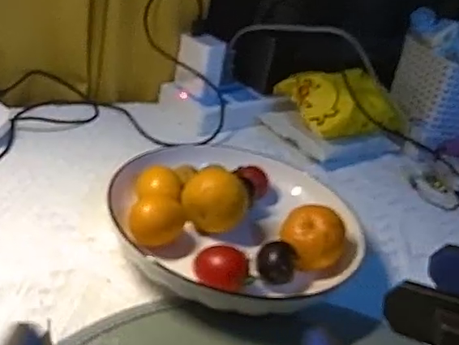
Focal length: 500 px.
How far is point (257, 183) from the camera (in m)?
0.378
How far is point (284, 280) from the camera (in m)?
0.297
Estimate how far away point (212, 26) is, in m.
0.553
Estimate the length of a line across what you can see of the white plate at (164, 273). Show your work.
Actual size ≈ 17.2 cm
Edge pixels: (109, 191), (356, 270)
Apparent size = √((356 − 109)² + (270 − 191)²) = 259 px
